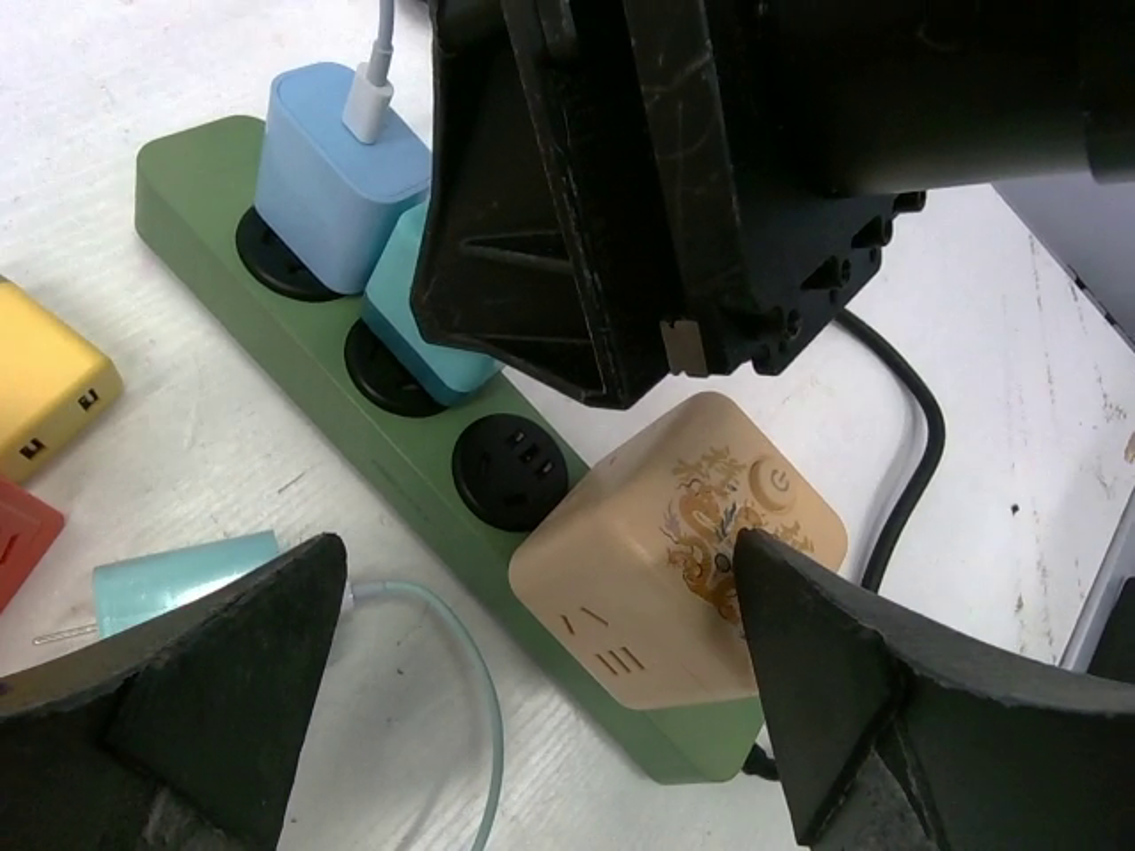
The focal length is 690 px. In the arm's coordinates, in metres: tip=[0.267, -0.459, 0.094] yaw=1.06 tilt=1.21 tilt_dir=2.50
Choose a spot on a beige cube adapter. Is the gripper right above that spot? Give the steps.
Beige cube adapter: pixel (683, 550)
Going straight down, the gripper lands at: (520, 556)
Offset right in the picture ≈ 0.025 m
Offset up in the picture ≈ -0.002 m
Picture right, in the arm's axes = (cos(yaw), sin(yaw)) = (cos(1.06), sin(1.06)) = (0.489, 0.872)
Picture up, in the arm's axes = (-sin(yaw), cos(yaw)) = (-0.872, 0.489)
Move = offset right · picture right + offset up · picture up = 0.025 · (0.489, 0.872) + (-0.002) · (-0.872, 0.489) = (0.014, 0.021) m
Target = tip + move = (0.267, -0.459) + (0.014, 0.021) = (0.281, -0.438) m
Distance to move = √(0.014² + 0.021²) = 0.025 m
Lined up (within 0.02 m)? 0.025 ≥ 0.02, so no
